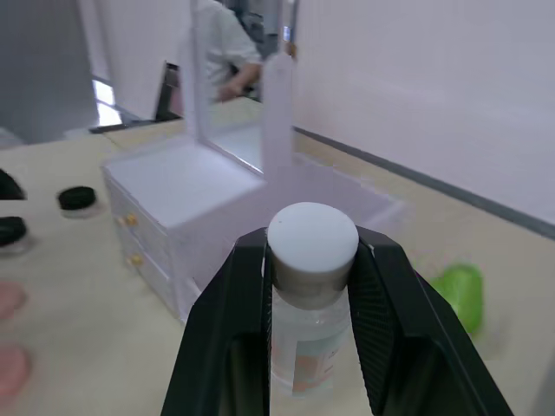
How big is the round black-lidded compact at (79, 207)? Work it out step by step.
Physical size: about 4.8 cm
Edges: (74, 187), (82, 218)
Size in the image = sqrt((82 - 74)^2 + (218 - 187)^2) = 32 px
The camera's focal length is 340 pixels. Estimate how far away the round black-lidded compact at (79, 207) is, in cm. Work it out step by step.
Distance = focal length * physical size / size in the image = 340 * 4.8 / 32 = 51.0 cm
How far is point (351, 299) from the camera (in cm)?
8.7
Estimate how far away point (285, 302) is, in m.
0.090
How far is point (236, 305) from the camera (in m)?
0.064
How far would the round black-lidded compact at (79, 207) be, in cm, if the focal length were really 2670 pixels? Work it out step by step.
Distance = focal length * physical size / size in the image = 2670 * 4.8 / 32 = 400.5 cm
